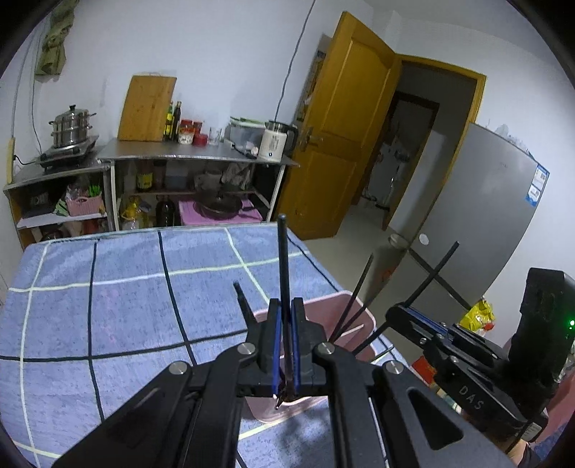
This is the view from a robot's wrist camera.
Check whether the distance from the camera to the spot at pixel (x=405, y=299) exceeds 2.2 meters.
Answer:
No
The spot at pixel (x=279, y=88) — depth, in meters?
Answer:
1.343 meters
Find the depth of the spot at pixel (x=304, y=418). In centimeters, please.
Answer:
24.1 centimeters
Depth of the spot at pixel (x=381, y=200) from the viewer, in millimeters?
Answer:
3674 millimeters
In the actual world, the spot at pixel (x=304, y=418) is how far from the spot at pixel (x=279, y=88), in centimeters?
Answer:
179.9 centimeters
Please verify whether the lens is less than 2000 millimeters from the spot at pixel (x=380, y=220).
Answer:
No
